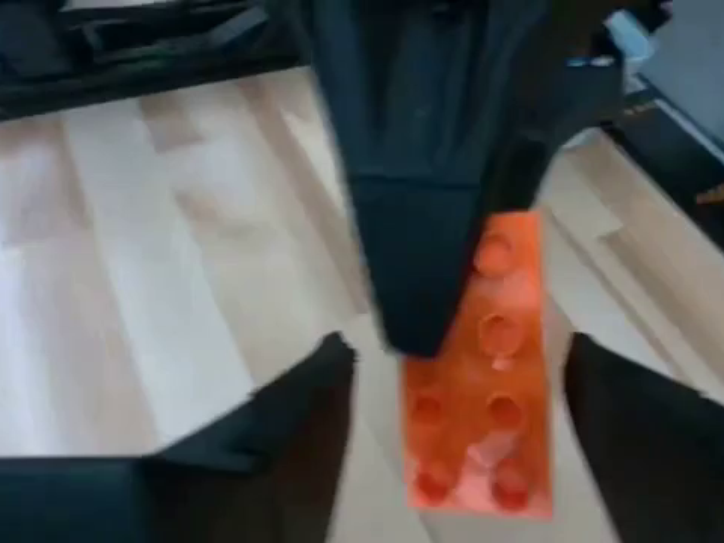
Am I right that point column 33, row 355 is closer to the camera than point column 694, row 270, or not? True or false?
True

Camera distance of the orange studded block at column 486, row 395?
Roughly 9.3 cm

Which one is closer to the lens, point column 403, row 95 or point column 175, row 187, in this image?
Point column 403, row 95

